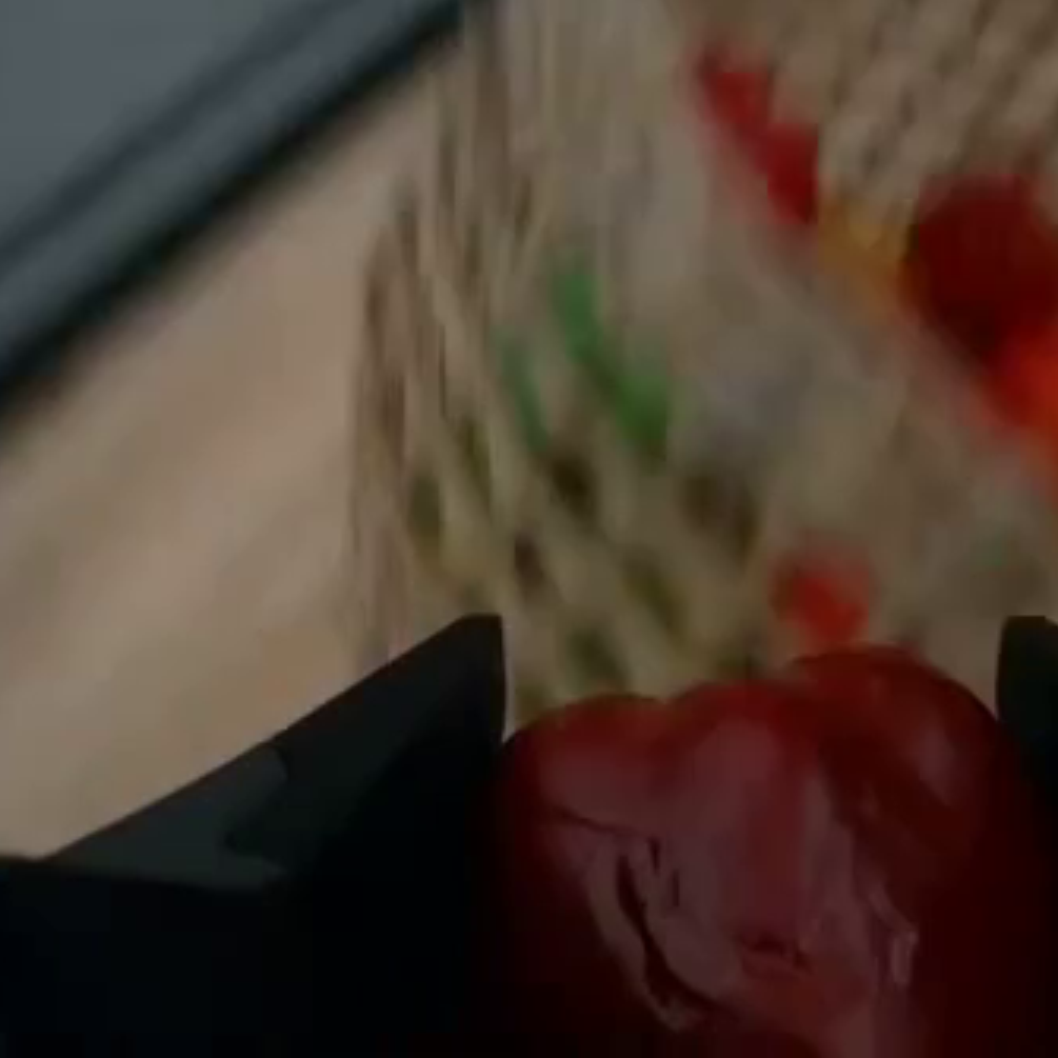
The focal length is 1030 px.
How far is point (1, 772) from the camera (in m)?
0.346
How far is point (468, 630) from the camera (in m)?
0.102
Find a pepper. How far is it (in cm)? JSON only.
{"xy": [781, 882], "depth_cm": 7.8}
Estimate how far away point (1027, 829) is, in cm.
8.8
